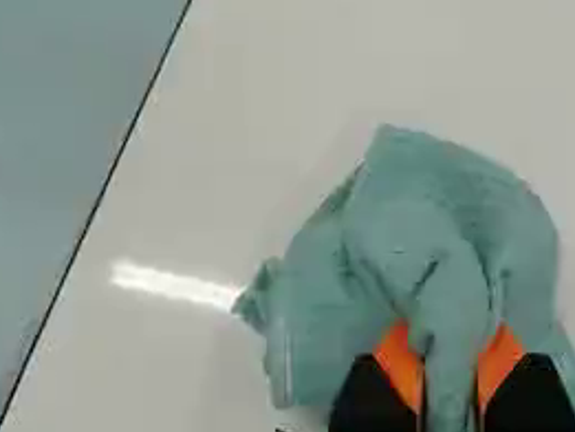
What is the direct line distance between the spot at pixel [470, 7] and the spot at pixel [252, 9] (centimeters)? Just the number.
13.6
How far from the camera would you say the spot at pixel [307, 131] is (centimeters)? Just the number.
31.1
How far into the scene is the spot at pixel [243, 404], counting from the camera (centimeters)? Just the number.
25.6
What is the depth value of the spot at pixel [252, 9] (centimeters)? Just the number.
35.7
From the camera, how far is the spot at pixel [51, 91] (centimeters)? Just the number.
143.2
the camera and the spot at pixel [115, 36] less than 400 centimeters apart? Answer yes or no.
yes
